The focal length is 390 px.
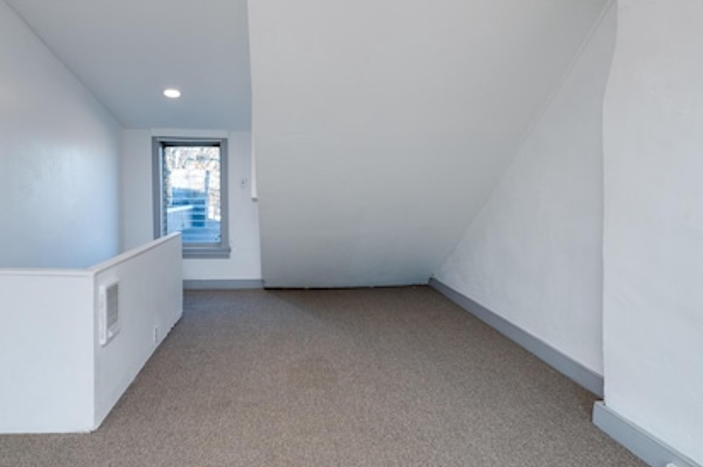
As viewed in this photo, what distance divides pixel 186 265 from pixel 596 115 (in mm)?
4092

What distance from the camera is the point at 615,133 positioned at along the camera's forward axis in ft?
6.24

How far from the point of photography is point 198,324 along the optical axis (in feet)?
10.9

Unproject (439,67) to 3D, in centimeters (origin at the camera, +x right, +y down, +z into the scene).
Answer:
(50, -103, 239)

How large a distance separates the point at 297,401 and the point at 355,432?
1.28 ft

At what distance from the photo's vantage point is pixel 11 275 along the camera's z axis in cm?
159

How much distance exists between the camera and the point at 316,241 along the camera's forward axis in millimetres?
3772

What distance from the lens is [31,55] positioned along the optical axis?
2248mm

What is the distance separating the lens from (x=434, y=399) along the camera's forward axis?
2.36 m

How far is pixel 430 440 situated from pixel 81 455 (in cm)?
153

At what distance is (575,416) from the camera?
2271mm

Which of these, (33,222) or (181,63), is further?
(181,63)

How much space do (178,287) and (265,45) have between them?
230 cm

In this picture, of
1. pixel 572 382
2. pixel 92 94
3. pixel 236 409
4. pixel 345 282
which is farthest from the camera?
pixel 345 282

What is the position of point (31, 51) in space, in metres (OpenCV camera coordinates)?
(-2.21, -1.25, 2.24)

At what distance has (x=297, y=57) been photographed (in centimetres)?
215

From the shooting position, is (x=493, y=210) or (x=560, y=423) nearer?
(x=560, y=423)

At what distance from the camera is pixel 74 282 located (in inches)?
65.1

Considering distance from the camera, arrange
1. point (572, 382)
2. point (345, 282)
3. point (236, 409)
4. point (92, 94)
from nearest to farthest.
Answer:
point (236, 409)
point (572, 382)
point (92, 94)
point (345, 282)

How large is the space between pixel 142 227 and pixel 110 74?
2002mm

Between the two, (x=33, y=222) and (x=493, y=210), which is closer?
(x=33, y=222)

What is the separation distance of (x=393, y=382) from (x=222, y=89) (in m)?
2.74

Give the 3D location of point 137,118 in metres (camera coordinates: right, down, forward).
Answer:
(-2.37, -1.27, 3.84)
